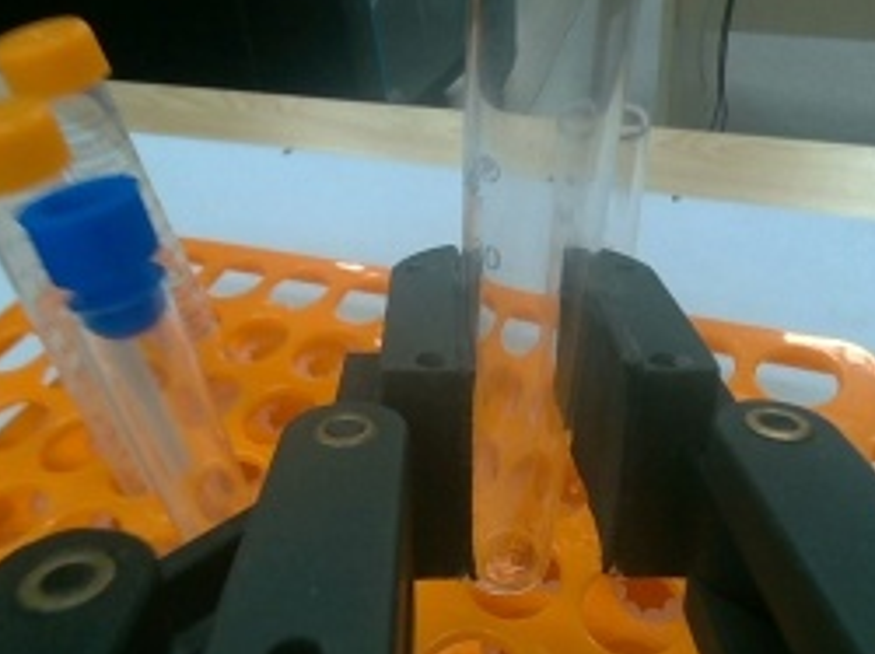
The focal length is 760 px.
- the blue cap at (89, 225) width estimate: 1.4 centimeters.
